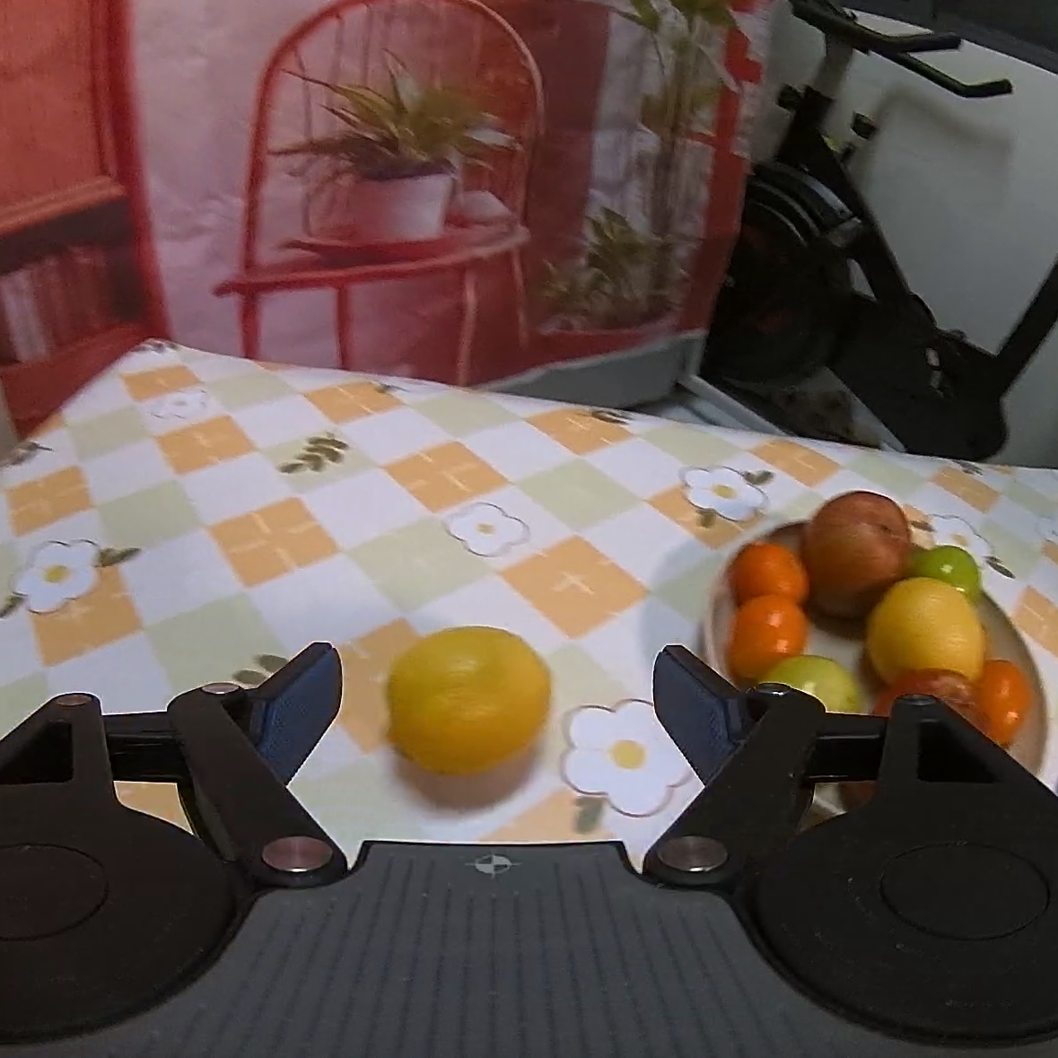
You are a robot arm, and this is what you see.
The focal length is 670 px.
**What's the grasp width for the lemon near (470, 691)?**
5.8 centimeters.

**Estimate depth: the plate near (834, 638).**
30.1 centimeters.

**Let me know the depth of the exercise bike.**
123.2 centimeters.

